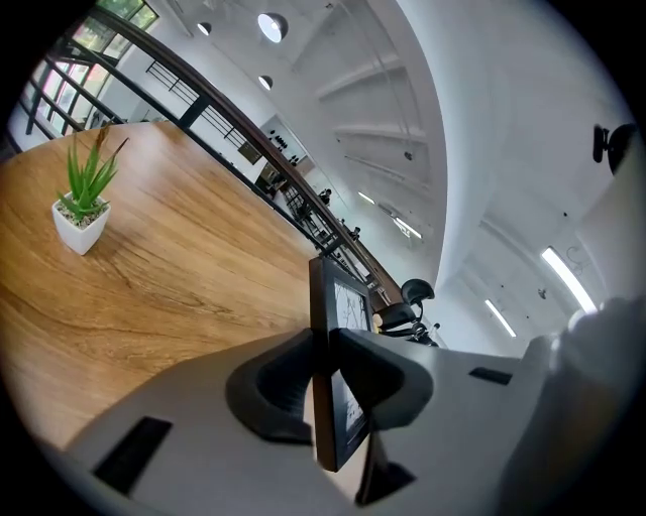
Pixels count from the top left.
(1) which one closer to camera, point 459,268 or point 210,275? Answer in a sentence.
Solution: Point 210,275 is the nearer one.
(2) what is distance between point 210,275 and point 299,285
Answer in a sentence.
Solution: I'd say 27.6 centimeters.
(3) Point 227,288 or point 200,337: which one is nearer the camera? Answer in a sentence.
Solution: The closer one is point 200,337.
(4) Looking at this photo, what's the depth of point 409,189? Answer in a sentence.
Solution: It's 373.6 centimeters away.
